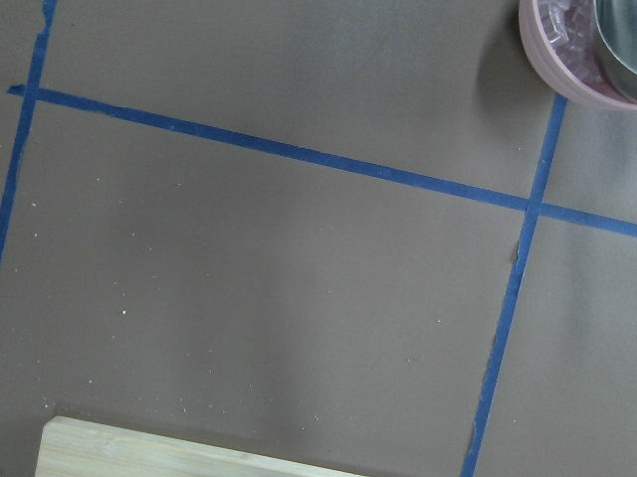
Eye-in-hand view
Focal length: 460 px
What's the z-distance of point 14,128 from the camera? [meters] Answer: 0.360 meters
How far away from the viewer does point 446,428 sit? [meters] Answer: 0.376 meters
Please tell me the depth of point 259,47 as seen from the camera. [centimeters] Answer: 35.9 centimeters
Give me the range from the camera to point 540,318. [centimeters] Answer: 37.3 centimeters
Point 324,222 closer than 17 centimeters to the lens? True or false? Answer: false
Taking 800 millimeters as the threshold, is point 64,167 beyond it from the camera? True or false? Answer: false
